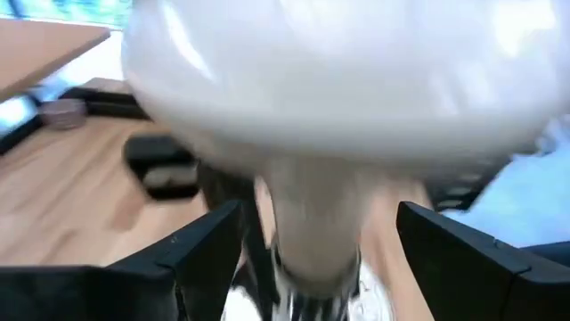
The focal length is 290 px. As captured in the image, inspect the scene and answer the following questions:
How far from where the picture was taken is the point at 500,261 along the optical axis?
0.197ft

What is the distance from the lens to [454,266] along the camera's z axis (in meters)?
0.072

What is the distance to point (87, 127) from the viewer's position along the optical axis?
23.25 inches

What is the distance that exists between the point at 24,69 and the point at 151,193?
26.36 inches

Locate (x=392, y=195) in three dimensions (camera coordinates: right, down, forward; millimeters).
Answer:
(181, 56, 497)

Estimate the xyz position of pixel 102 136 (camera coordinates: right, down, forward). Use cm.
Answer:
(-36.7, -5.2, 56.8)

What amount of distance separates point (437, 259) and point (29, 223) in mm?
518

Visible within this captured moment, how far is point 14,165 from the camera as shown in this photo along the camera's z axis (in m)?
0.486

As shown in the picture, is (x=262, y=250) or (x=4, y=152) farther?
(x=4, y=152)

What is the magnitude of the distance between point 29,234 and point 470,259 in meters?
0.511

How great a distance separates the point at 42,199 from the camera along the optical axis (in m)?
0.435

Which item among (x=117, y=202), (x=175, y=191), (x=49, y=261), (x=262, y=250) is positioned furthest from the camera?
(x=117, y=202)

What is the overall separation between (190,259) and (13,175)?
0.588 meters

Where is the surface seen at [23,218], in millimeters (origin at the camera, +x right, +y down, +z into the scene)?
(-374, 79, 404)

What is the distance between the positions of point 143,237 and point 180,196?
24.8 centimetres

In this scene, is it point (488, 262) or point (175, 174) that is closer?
point (488, 262)

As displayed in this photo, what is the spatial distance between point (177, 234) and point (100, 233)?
40.3cm

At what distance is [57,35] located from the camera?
789 millimetres

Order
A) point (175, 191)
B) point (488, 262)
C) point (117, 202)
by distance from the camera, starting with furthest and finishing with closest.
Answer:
point (117, 202), point (175, 191), point (488, 262)

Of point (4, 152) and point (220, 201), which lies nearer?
point (220, 201)

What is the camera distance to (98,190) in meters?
0.459

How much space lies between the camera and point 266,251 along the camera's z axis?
6.11 inches

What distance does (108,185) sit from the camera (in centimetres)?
46.9
